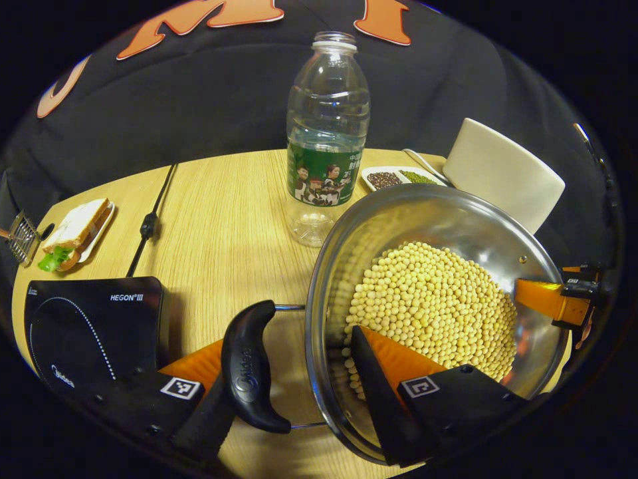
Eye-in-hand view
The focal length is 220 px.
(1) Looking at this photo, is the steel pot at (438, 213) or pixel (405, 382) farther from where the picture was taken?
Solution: The steel pot at (438, 213).
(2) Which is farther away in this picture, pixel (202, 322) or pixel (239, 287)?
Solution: Pixel (239, 287).
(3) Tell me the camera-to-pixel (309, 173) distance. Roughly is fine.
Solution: ~0.16m.
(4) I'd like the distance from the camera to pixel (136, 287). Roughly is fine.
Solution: ~0.12m.
